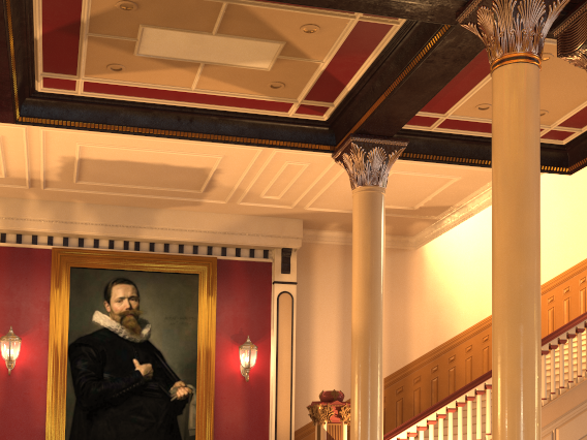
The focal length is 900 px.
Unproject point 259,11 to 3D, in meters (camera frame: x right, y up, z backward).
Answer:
(-0.31, 1.71, -8.10)

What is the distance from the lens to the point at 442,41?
7.95 meters

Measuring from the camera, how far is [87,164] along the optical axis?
12079mm

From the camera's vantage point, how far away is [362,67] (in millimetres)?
9103

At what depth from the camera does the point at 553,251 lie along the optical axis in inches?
643

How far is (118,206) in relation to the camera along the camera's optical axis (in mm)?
13833

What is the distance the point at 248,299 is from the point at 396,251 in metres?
2.80

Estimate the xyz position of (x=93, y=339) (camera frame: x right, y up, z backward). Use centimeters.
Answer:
(-302, -179, -1356)

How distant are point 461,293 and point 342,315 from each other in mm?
2205

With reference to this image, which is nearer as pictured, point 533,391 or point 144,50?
point 533,391

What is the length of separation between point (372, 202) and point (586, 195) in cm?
821

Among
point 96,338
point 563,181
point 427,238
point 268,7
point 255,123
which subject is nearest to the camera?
point 268,7

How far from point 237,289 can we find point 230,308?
1.04 ft

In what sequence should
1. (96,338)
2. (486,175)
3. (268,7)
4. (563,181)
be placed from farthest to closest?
(563,181), (96,338), (486,175), (268,7)

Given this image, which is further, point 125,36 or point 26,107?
point 26,107

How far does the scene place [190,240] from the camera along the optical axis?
1402cm

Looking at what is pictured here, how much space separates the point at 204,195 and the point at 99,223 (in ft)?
5.52

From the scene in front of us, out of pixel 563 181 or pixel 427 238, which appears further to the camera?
pixel 563 181

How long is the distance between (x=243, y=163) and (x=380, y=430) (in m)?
4.32

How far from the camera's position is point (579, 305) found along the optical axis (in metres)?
16.2

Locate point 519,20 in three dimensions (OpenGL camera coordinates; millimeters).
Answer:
(1621, 1417, -7025)

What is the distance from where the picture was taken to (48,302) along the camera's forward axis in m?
13.6

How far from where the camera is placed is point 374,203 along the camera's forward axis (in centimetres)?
992
